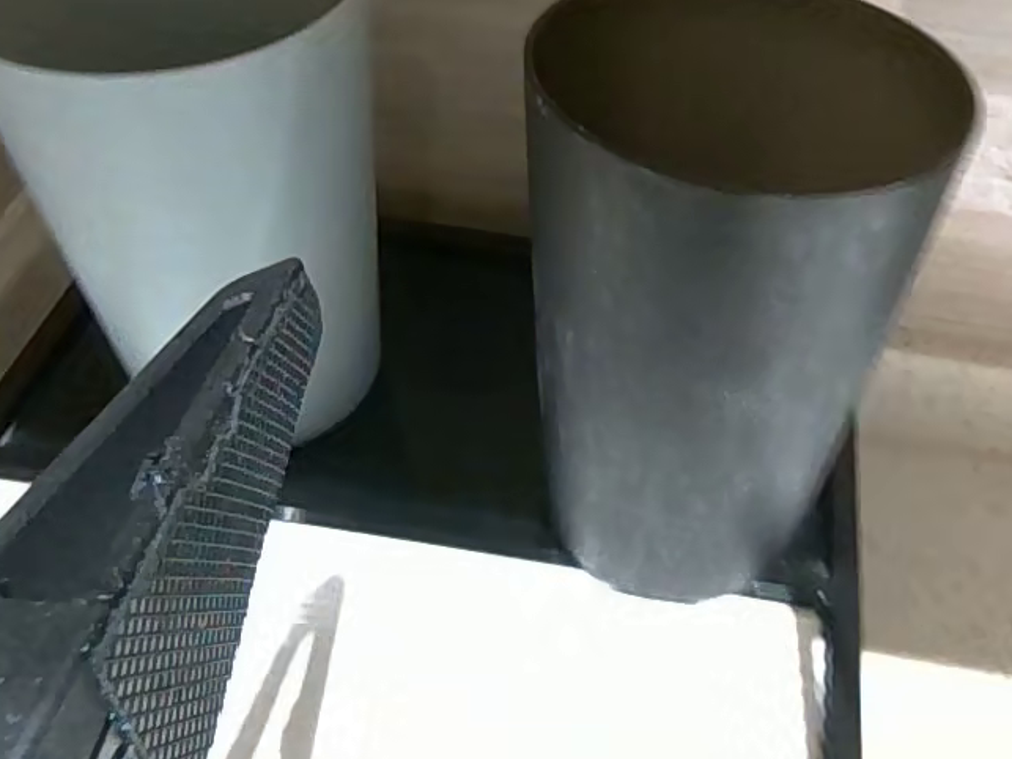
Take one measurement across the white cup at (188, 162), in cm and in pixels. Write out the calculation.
Physical size ≈ 6.6 cm
Endpoints: (14, 168), (373, 157)
Size in the image = √((373 − 14)² + (168 − 157)²) = 359 px
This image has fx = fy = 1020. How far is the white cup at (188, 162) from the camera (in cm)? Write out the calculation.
Depth = focal length × physical size / size in the image = 1020 × 6.6 / 359 = 18.8 cm
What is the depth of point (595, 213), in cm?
15.9
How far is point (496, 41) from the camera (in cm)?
29.2
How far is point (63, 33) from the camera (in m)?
0.196
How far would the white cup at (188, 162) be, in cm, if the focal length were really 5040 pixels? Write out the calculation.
Depth = focal length × physical size / size in the image = 5040 × 6.6 / 359 = 92.7 cm
